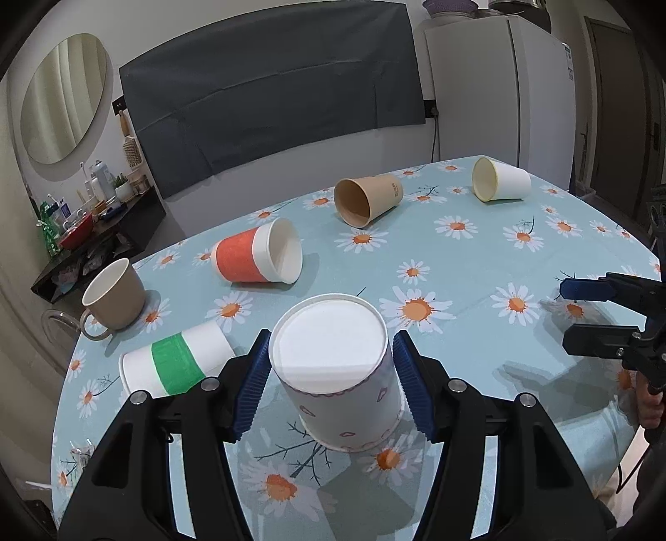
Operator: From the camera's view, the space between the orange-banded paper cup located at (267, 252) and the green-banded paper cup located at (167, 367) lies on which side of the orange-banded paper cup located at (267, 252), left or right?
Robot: Left
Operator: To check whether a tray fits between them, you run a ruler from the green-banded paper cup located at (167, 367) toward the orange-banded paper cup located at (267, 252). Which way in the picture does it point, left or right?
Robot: Right
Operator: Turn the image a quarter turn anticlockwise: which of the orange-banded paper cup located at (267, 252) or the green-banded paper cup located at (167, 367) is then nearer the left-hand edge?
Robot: The orange-banded paper cup
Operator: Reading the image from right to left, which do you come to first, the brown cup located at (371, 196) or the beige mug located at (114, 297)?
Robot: The brown cup
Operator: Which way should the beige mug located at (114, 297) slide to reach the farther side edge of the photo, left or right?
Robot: Right
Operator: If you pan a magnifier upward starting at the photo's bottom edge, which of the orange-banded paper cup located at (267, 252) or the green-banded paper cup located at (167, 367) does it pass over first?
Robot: The green-banded paper cup
